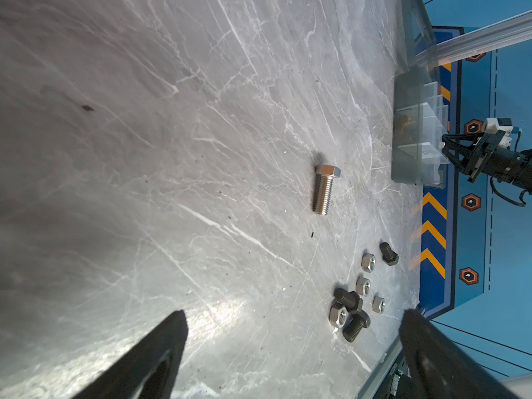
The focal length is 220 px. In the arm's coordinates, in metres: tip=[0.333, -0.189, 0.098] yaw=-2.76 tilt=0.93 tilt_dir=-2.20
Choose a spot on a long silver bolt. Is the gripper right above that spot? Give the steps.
Long silver bolt: pixel (328, 172)
Going straight down, the gripper lands at: (195, 274)
Gap right in the image ~ 0.131 m
Gap up in the image ~ 0.069 m
Image right, in the arm's axes = (cos(yaw), sin(yaw)) = (cos(-2.76), sin(-2.76)) = (-0.928, -0.372)
Image up, in the arm's axes = (-sin(yaw), cos(yaw)) = (0.372, -0.928)
Move = gap right * image right + gap up * image up = 0.131 * (-0.928, -0.372) + 0.069 * (0.372, -0.928) = (-0.096, -0.113) m
Goal = tip + move = (0.333, -0.189) + (-0.096, -0.113) = (0.237, -0.302) m
Length of the move = sqrt((-0.096)**2 + (-0.113)**2) = 0.148 m
Lined up (within 0.02 m)? 0.148 >= 0.02, so no
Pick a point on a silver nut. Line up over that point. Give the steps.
Silver nut: pixel (363, 286)
Going straight down, the gripper lands at: (195, 274)
Gap right in the image ~ 0.242 m
Gap up in the image ~ -0.081 m
Image right, in the arm's axes = (cos(yaw), sin(yaw)) = (cos(-2.76), sin(-2.76)) = (-0.928, -0.372)
Image up, in the arm's axes = (-sin(yaw), cos(yaw)) = (0.372, -0.928)
Move = gap right * image right + gap up * image up = 0.242 * (-0.928, -0.372) + (-0.081) * (0.372, -0.928) = (-0.255, -0.015) m
Goal = tip + move = (0.333, -0.189) + (-0.255, -0.015) = (0.078, -0.204) m
Length of the move = sqrt((-0.255)**2 + (-0.015)**2) = 0.255 m
Lined up already (within 0.02 m)? 0.255 >= 0.02, so no
